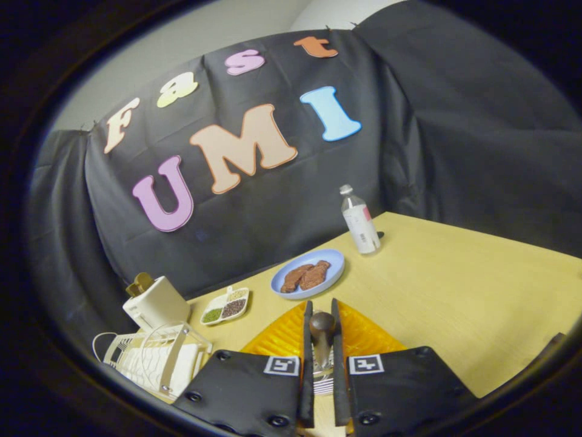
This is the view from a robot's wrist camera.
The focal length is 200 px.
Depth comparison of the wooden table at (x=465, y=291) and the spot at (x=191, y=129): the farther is the spot at (x=191, y=129).
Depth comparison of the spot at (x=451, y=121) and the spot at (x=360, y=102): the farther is the spot at (x=360, y=102).
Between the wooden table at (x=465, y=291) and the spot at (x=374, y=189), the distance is 60 cm.
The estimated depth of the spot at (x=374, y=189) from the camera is 73 cm.
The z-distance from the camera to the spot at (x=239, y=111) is 72 cm.
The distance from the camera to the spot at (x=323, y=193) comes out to 76 cm.
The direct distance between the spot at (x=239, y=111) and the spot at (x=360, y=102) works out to 52 cm.
